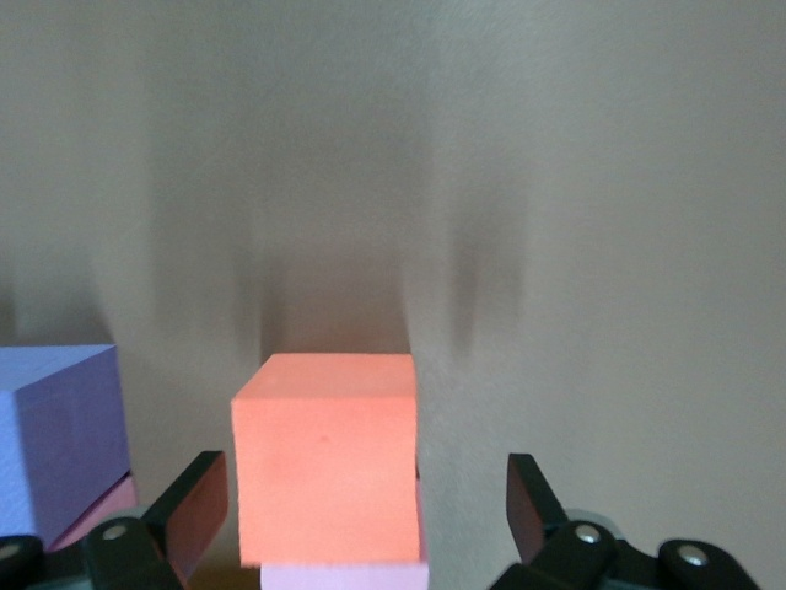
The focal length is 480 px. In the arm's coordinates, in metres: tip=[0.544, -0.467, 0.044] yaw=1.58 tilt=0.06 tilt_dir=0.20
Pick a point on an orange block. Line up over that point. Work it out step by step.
Orange block: at (326, 455)
Going straight down, the gripper lands at: (366, 480)
Error right in the image ≈ -0.011 m
Error up in the image ≈ 0.019 m
Image right, in the arm's axes = (cos(yaw), sin(yaw)) = (cos(1.58), sin(1.58)) = (-0.009, 1.000)
Image up, in the arm's axes = (-sin(yaw), cos(yaw)) = (-1.000, -0.009)
Move = error right × image right + error up × image up = -0.011 × (-0.009, 1.000) + 0.019 × (-1.000, -0.009) = (-0.019, -0.011) m
New position = tip + move = (0.544, -0.467) + (-0.019, -0.011) = (0.525, -0.478) m
Distance to move = √((-0.019)² + (-0.011)²) = 0.022 m
Lined up before moving (within 0.02 m)? 0.022 ≥ 0.02, so no
